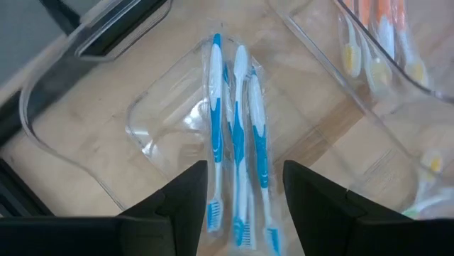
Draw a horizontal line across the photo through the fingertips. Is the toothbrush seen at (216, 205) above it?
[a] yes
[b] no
[b] no

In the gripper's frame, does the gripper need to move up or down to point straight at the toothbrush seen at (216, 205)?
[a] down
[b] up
[a] down

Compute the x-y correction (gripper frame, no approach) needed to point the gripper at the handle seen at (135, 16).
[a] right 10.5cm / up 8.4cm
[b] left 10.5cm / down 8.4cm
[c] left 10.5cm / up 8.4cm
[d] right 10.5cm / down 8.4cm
[c] left 10.5cm / up 8.4cm

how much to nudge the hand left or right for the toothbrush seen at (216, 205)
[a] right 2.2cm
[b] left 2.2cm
[b] left 2.2cm

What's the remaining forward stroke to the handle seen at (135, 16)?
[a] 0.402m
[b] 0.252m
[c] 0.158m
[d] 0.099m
[c] 0.158m

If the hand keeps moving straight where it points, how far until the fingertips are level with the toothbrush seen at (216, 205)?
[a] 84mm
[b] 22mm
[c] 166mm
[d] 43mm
[a] 84mm

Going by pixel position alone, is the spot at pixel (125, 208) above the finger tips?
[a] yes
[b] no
[b] no

